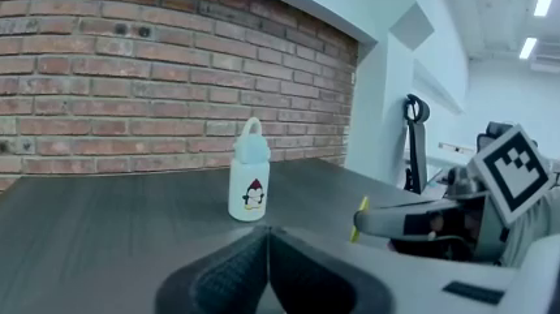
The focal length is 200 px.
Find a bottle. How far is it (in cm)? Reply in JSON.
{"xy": [252, 153], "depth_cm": 38.8}
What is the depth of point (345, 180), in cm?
69.6
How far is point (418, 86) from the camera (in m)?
1.769
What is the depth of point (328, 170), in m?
0.800
